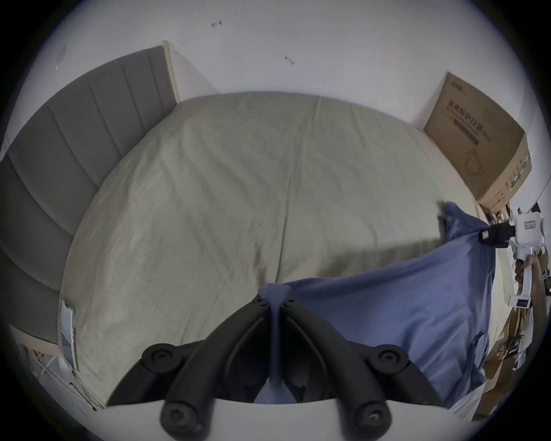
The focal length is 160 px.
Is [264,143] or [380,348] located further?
[264,143]

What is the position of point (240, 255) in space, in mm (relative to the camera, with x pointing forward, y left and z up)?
(215, 49, -46)

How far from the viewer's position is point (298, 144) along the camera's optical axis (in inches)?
14.03

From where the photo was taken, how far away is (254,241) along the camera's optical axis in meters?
0.227

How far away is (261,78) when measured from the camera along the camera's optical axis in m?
0.590

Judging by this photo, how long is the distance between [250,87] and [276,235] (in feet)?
2.634

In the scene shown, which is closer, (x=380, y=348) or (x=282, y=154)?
(x=380, y=348)

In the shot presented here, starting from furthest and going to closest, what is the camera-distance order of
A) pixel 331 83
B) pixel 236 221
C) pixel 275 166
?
1. pixel 331 83
2. pixel 275 166
3. pixel 236 221

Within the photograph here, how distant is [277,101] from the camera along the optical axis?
0.536 meters

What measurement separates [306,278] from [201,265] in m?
0.142

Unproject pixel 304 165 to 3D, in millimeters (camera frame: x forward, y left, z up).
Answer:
(315, -57, 113)

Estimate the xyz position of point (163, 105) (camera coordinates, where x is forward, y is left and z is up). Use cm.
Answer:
(50.3, 51.8, 53.2)

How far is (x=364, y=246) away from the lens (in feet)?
0.749

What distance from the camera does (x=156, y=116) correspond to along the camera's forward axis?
484 mm

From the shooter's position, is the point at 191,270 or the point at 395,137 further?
the point at 395,137

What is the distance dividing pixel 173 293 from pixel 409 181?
0.545 meters

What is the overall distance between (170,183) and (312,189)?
280mm

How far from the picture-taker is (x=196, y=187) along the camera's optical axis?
0.275 m

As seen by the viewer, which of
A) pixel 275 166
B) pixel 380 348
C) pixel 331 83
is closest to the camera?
pixel 380 348

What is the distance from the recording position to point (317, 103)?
552mm

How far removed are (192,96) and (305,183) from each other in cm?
85.9

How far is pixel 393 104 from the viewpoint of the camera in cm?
60.0

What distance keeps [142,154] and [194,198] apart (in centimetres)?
31.8
